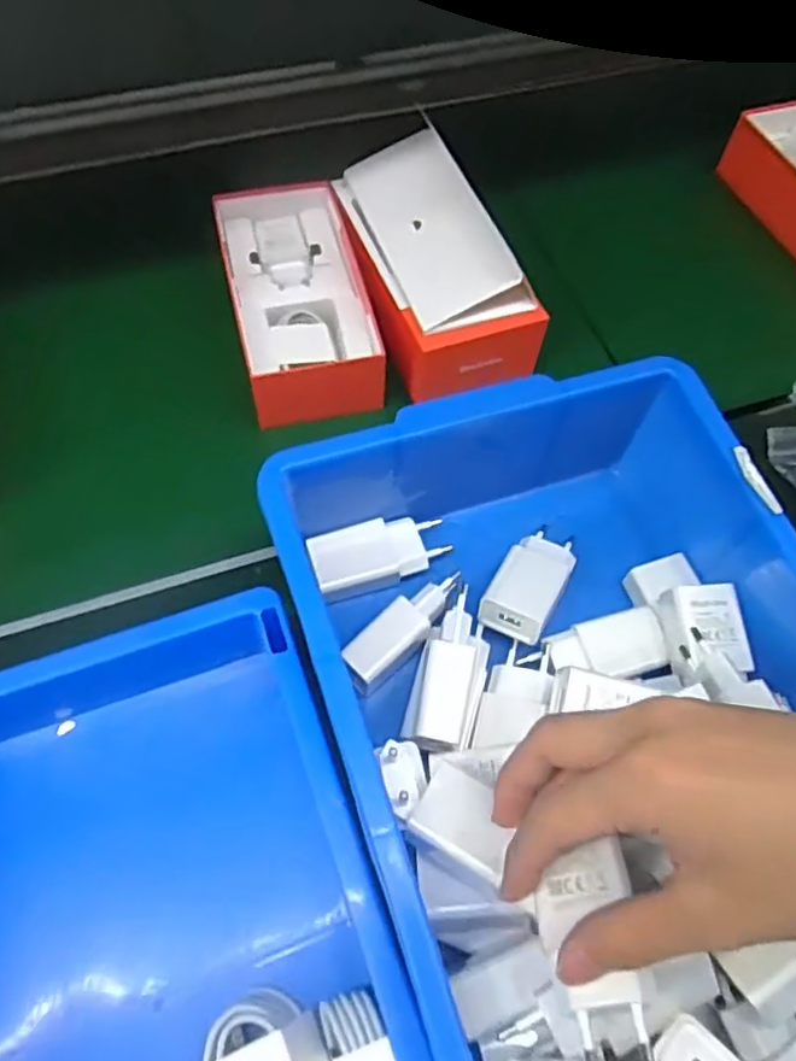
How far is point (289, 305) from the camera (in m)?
0.493
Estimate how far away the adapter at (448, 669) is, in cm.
36.5
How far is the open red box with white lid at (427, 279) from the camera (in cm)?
50.3
